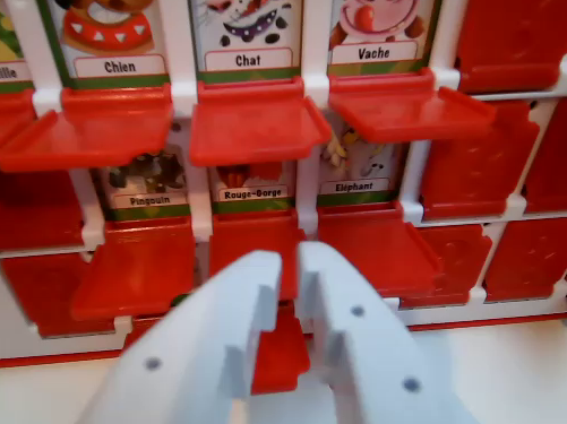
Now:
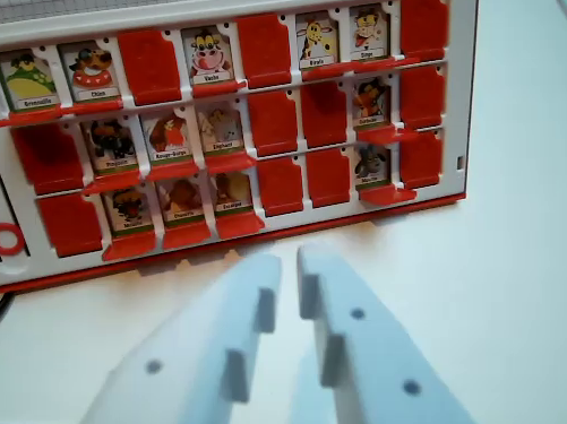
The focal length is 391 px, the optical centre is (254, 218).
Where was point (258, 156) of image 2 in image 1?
[423, 221]
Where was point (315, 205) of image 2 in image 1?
[489, 299]
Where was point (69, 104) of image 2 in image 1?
[53, 92]
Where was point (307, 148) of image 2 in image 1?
[521, 215]
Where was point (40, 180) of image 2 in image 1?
[0, 230]
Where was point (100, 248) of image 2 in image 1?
[113, 328]
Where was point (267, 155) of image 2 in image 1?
[440, 220]
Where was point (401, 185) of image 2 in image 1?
out of view
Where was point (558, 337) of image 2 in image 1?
out of view
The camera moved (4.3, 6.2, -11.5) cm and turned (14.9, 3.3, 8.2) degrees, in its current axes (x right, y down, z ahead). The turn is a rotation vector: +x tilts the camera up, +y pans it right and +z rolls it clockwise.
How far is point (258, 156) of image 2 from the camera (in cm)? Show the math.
Same point in image 1: (423, 221)
Lens distortion: small
With the camera's turn undone = (423, 221) rotated by (-14.9, -3.3, -8.2) degrees = (407, 300)
Disparity in x = 407 - 258 = 149 px
Pixels from centre = 407 - 254 = 153 px
Depth = (focal length * move right - pixels from centre * move ahead) / disparity = (391 * 4.3 - 153 * (-11.5)) / 149 = (1681.3 - (-1759.5)) / 149 = 3440.8 / 149 = 23.1 cm
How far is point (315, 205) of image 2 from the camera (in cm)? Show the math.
Same point in image 1: (489, 299)
Lens distortion: small
With the camera's turn undone = (489, 299) rotated by (-14.9, -3.3, -8.2) degrees = (493, 372)
Disparity in x = 493 - 315 = 178 px
Pixels from centre = 493 - 254 = 239 px
Depth = (focal length * move right - pixels from centre * move ahead) / disparity = (391 * 4.3 - 239 * (-11.5)) / 178 = (1681.3 - (-2748.5)) / 178 = 4429.8 / 178 = 24.9 cm
